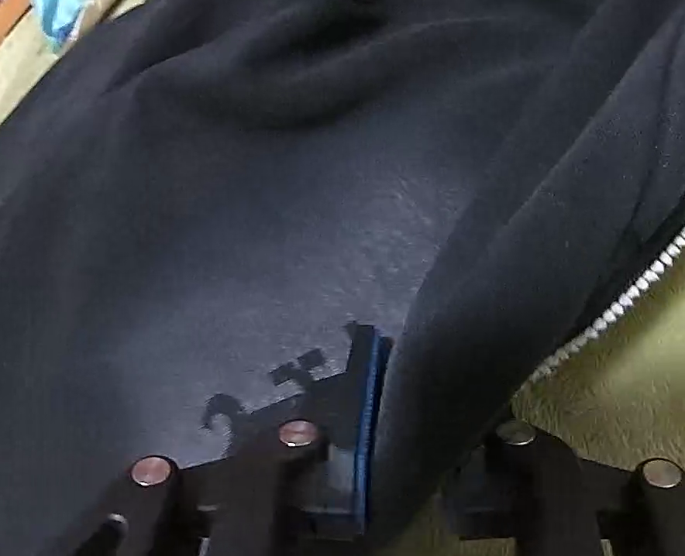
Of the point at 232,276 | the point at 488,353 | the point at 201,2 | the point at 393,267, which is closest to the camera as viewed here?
the point at 488,353

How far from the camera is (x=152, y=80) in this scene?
0.548ft

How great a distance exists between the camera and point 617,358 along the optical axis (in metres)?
0.097

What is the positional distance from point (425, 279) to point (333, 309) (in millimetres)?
28

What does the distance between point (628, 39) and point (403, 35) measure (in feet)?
0.221

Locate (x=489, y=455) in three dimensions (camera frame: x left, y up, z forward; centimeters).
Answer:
(-2.6, -3.4, 8.3)

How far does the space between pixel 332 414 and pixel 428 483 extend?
2.4cm

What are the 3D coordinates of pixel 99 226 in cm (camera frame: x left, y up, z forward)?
(9.6, 1.7, 17.0)

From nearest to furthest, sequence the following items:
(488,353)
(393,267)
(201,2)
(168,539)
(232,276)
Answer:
(168,539), (488,353), (393,267), (232,276), (201,2)

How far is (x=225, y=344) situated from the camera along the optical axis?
13.4cm

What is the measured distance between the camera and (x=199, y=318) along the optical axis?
0.460ft

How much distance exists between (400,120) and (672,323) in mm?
90

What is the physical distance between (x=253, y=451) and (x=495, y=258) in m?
0.059

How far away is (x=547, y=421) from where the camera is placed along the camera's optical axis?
0.327 feet

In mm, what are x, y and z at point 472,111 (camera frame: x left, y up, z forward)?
(-34, 44, 118)

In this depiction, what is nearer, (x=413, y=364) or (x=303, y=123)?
(x=413, y=364)

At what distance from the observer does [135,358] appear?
0.148m

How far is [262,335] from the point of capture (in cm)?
12.9

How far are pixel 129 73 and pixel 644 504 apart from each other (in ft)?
0.764

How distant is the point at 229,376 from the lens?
0.130 m

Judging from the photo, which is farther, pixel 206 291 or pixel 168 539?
pixel 206 291

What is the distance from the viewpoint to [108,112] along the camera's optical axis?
0.180 m

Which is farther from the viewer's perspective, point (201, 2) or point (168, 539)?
point (201, 2)
